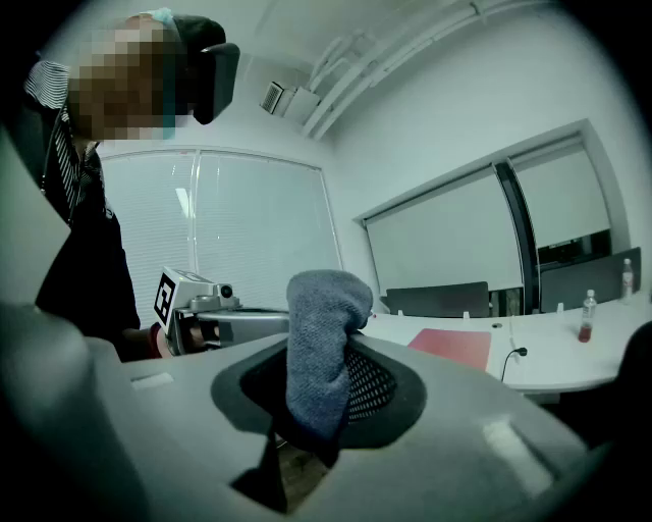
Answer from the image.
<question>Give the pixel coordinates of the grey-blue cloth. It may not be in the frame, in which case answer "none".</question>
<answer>(320, 336)</answer>
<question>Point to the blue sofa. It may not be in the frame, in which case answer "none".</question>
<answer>none</answer>
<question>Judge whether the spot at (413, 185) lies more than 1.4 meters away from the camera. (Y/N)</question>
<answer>N</answer>
